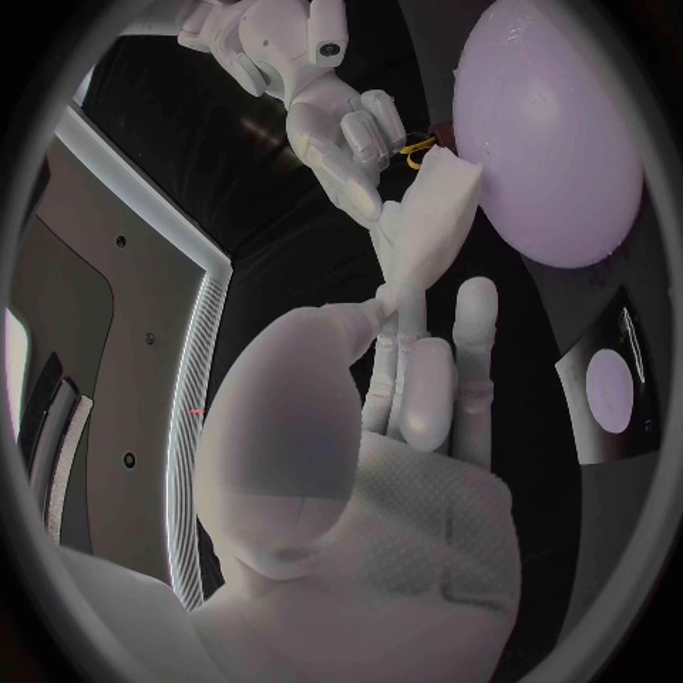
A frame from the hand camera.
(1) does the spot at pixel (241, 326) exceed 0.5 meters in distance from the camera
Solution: yes
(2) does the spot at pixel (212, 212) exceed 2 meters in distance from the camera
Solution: no
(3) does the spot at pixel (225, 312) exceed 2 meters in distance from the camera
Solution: no
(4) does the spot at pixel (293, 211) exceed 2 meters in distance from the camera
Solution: no
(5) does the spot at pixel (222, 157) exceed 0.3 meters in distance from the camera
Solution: yes
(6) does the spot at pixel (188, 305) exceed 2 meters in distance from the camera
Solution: no
